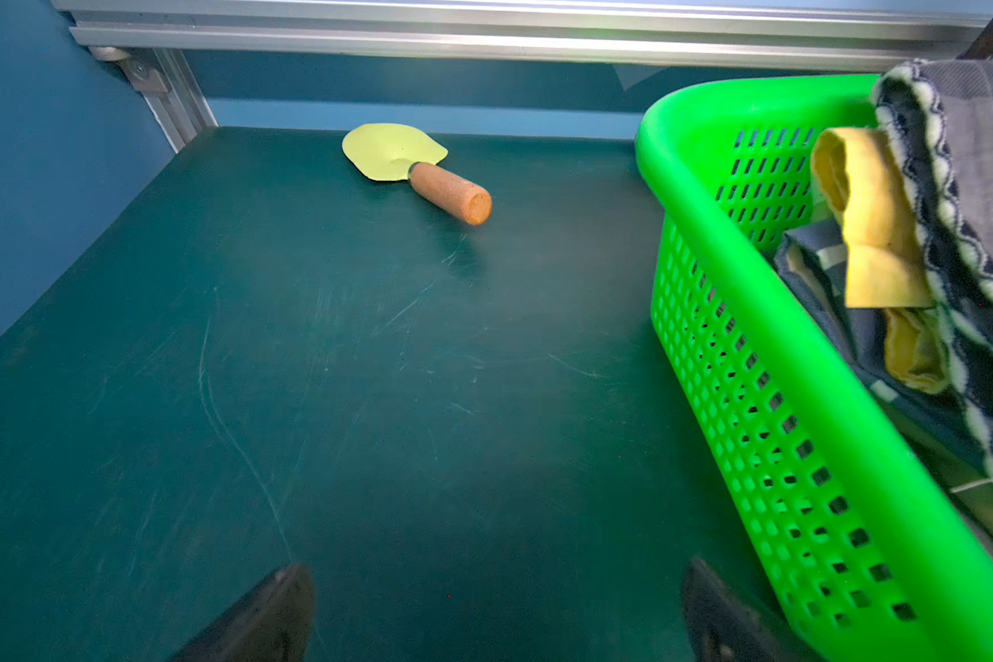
is the cloth at <852, 165> left of the jaws
Answer:
no
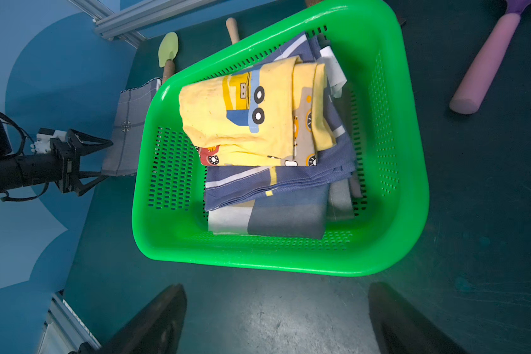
is the green basket at <365, 244> left of the jaws
Answer:
no
